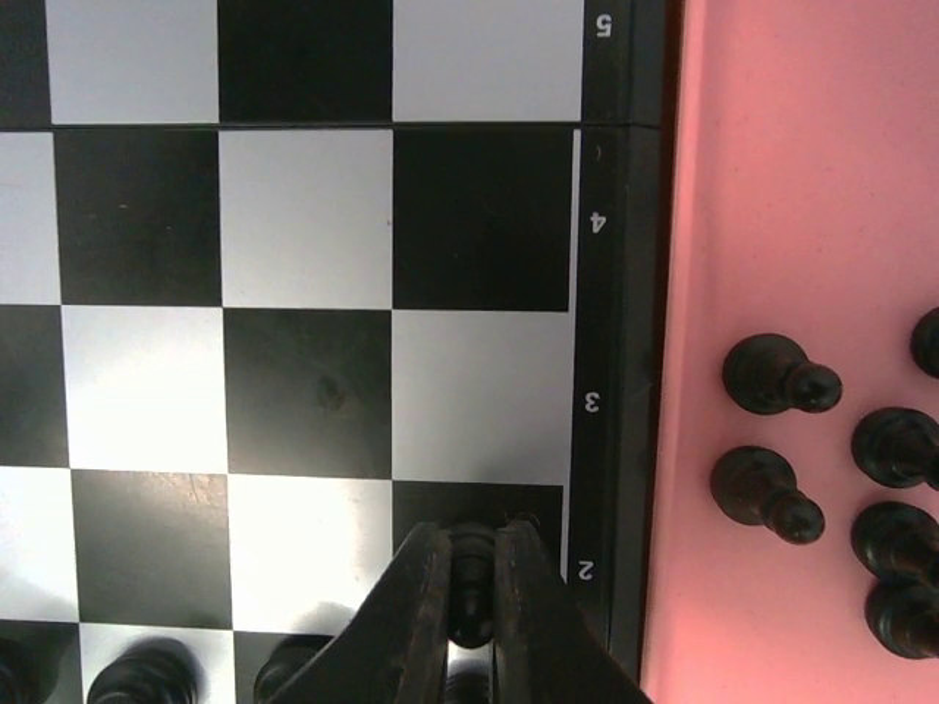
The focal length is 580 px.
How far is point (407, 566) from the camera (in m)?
0.075
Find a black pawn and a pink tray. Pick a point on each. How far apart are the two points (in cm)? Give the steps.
Black pawn: at (754, 490), depth ≈ 10.6 cm
Pink tray: at (807, 198), depth ≈ 10.9 cm
Difference in the image plane ≈ 5.6 cm
Depth difference = 10.9 - 10.6 = 0.3 cm
Distance = sqrt(difference in the image plane^2 + depth difference^2) = sqrt(5.6^2 + 0.3^2) = 5.6 cm
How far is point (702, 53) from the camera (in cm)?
9.8
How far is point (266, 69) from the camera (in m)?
0.101
